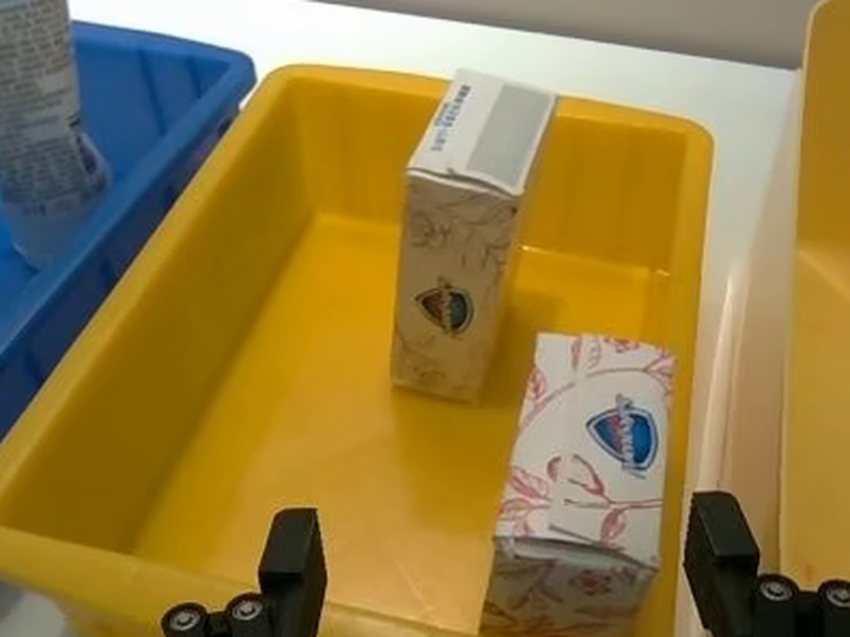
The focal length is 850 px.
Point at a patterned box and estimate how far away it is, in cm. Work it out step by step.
Location: (586, 487)
Endpoints: (507, 483), (663, 505)
Apparent size = √((663 - 507)² + (505 - 483)²) = 158 px
Actual size ≈ 3.2 cm
Depth = focal length · actual size / apparent size = 850 · 3.2 / 158 = 17.2 cm
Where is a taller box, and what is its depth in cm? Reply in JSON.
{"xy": [470, 229], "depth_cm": 24.6}
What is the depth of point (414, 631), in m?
0.19
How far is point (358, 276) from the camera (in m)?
0.35
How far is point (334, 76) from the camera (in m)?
0.33
